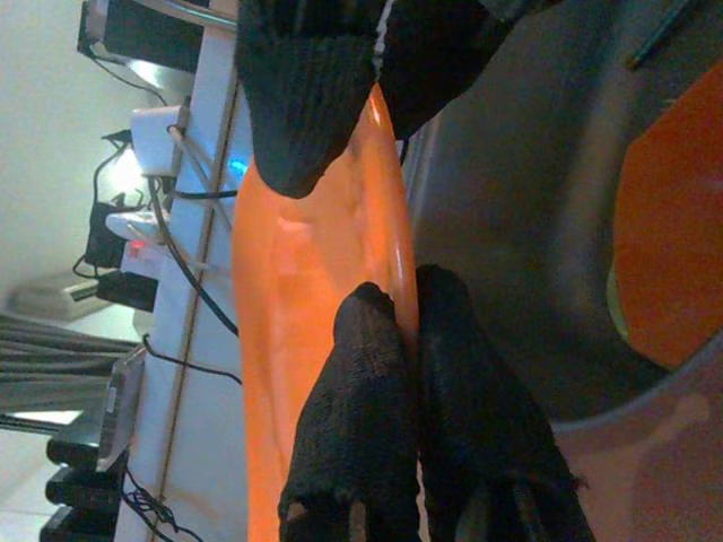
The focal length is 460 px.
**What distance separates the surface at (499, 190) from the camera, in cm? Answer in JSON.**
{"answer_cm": 44.2}

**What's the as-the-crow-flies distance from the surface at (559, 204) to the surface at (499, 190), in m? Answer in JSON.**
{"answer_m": 0.060}

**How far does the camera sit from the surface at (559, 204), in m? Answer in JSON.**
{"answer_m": 0.441}

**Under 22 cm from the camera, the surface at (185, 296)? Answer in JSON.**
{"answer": false}

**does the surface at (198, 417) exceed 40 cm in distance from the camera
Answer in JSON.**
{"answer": true}

